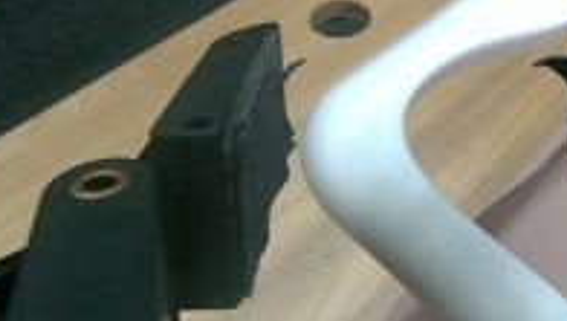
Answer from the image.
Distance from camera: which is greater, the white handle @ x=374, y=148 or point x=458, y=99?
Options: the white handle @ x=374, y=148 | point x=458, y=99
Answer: point x=458, y=99
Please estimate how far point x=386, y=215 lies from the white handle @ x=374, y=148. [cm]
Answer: 1.4 centimetres
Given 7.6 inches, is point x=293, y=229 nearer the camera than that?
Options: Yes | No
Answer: No
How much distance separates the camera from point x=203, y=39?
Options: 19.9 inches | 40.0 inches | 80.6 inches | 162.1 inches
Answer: 19.9 inches
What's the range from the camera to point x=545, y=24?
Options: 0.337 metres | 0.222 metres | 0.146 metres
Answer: 0.146 metres
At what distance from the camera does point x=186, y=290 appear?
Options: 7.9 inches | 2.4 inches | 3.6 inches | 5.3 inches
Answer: 3.6 inches
